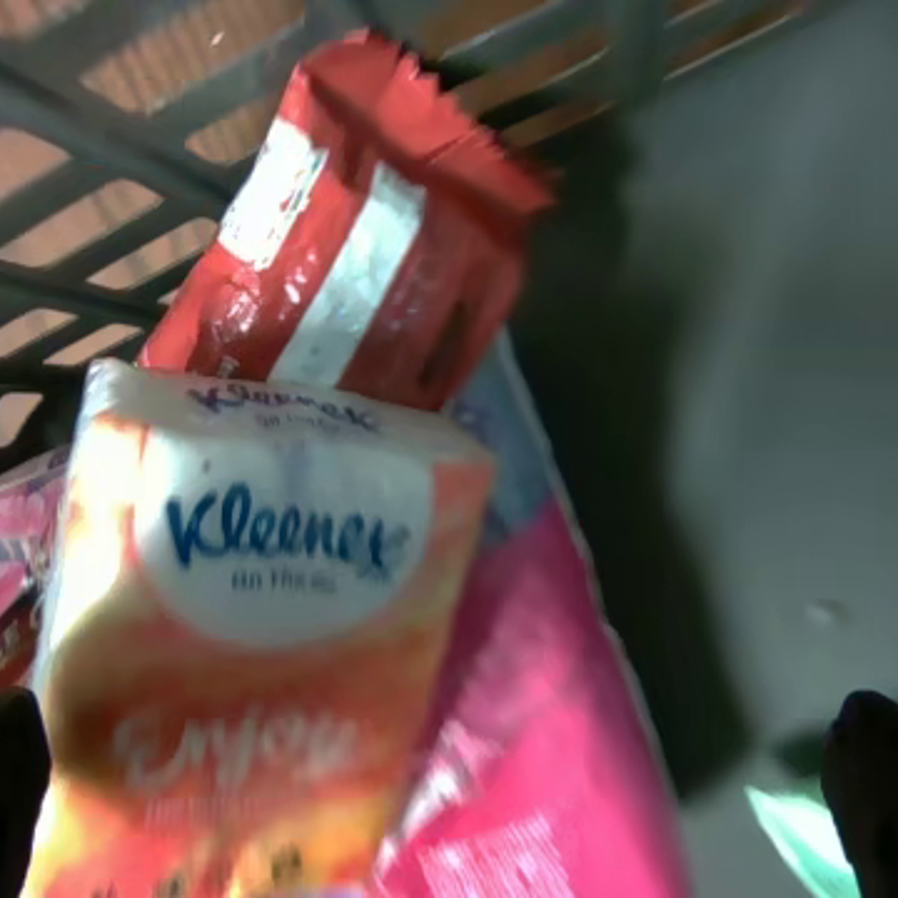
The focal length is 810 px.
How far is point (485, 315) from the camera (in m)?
0.132
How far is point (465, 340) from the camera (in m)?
0.131
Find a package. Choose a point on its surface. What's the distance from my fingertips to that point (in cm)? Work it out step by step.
Where the fingertips would meet: pixel (419, 737), depth ≈ 9.5 cm
Package: pixel (278, 502), depth ≈ 9.3 cm
Ahead = object depth − fingertip depth = 9.3 − 9.5 = -0.2 cm
Right of the fingertips ≈ -1.6 cm
Down from the fingertips ≈ -2.8 cm
Straight-line distance = √(ahead² + right² + down²) = √((-0.2)² + (-1.6)² + (-2.8)²) = 3.2 cm
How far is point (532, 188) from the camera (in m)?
0.136
